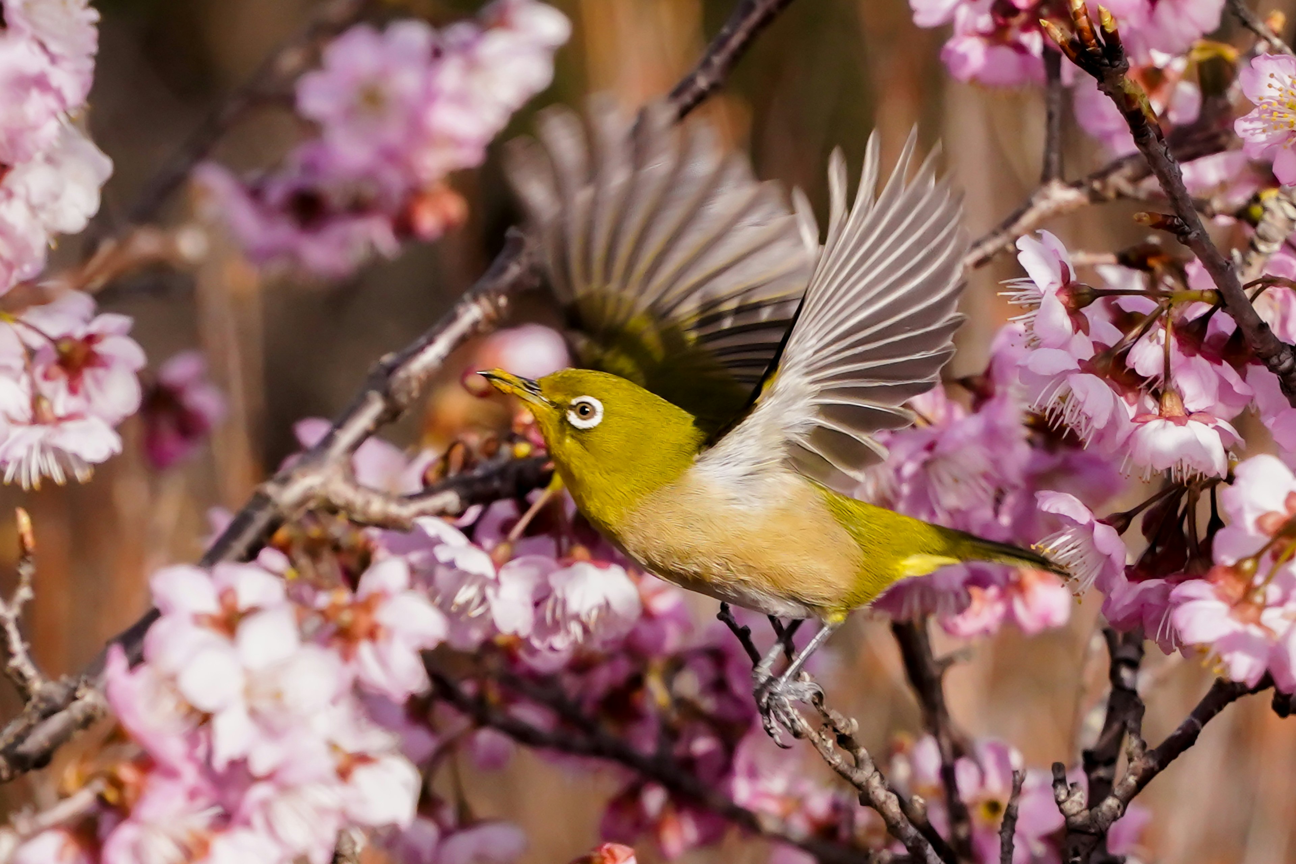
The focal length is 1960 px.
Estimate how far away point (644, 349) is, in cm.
35.2
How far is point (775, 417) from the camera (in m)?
0.31
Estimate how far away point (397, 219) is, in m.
0.45
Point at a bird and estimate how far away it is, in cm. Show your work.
Location: (740, 366)
Opposite edges: (595, 101), (854, 609)
Apparent size = sqrt((854 - 595)^2 + (609 - 101)^2) = 570 px
Actual size: about 9.5 cm
Depth = focal length * actual size / apparent size = 1960 * 9.5 / 570 = 32.7 cm
